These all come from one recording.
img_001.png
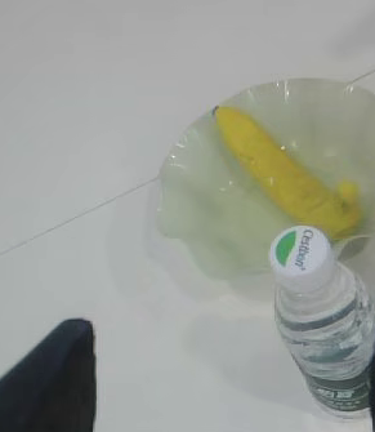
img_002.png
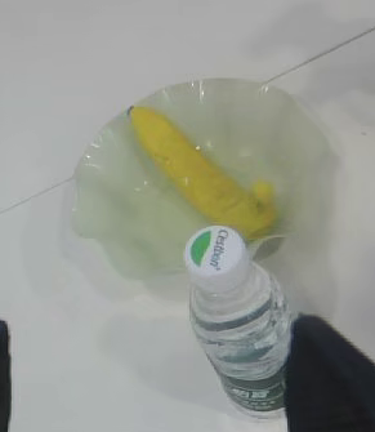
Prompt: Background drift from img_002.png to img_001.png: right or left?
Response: right

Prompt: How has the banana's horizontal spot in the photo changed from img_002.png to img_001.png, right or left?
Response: right

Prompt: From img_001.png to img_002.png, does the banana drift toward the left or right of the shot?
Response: left

